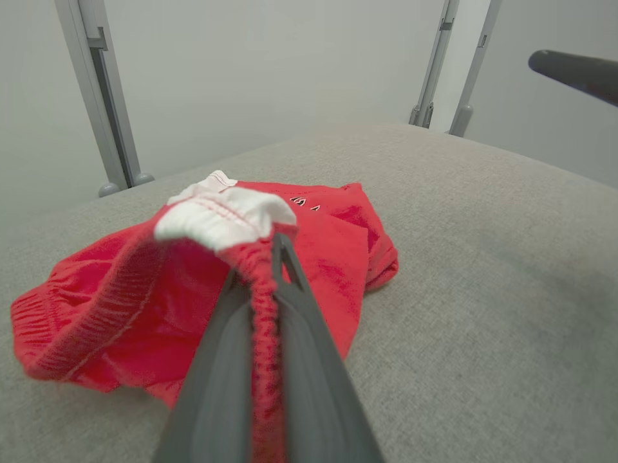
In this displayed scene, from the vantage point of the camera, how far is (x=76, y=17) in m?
0.410

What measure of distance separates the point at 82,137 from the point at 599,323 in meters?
0.671

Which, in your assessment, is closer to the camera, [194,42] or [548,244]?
[548,244]

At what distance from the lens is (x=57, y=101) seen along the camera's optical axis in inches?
17.22

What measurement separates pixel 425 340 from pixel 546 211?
0.240 m

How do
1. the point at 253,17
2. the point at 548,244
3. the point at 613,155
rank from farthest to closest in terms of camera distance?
the point at 613,155 > the point at 253,17 > the point at 548,244

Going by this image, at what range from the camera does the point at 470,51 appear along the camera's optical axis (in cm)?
109.5

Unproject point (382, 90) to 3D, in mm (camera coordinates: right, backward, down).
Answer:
(229, -997, -438)

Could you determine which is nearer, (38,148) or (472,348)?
(472,348)

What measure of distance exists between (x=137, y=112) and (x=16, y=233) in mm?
350

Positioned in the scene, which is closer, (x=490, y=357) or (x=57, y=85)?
(x=490, y=357)

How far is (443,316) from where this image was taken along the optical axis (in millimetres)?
220

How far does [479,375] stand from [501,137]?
120.0cm

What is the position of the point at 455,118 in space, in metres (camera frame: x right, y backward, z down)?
(0.540, -1.213, -0.419)

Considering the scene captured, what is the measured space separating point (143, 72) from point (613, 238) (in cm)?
66.3

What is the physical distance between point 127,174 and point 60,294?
0.519 meters

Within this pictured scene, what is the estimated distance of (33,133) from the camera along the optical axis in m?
0.432

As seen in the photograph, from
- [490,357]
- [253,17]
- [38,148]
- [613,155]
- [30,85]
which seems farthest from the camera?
[613,155]

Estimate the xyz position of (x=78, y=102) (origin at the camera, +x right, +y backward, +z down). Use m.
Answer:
(-0.371, -0.458, -0.209)

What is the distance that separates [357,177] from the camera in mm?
372

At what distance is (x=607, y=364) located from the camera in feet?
0.671

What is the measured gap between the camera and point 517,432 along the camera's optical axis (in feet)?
0.554

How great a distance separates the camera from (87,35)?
0.430m
